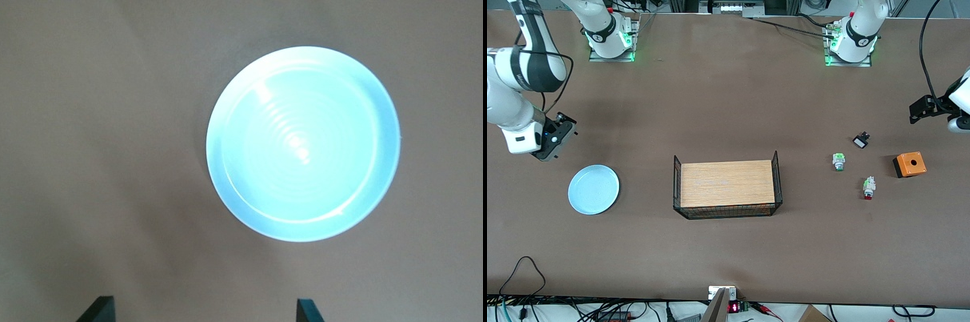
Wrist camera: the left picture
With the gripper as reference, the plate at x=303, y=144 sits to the right.
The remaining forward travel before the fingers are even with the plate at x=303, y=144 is 6.1 in.
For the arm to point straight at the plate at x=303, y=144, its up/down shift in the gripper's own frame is 3.6 in up.
